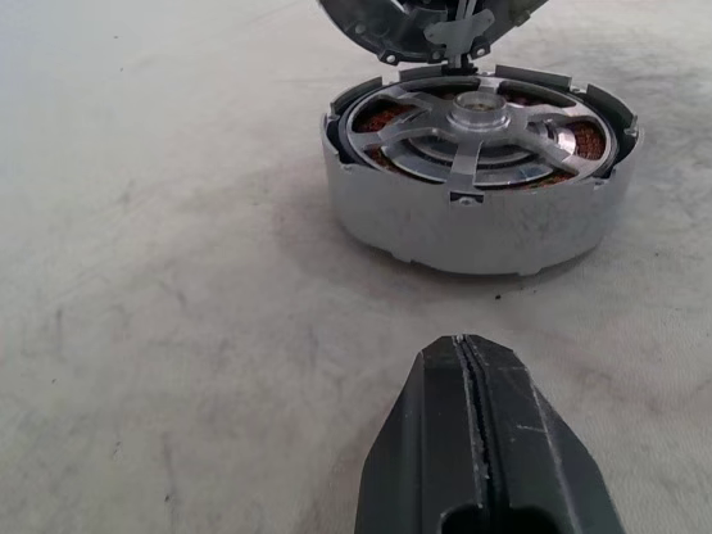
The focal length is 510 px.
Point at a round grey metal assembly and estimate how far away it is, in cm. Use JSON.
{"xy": [497, 172], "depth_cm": 12.8}
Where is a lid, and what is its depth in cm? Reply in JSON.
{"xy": [412, 31], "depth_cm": 14.4}
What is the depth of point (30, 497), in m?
0.093
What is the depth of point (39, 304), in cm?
13.1
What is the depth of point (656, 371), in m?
0.110
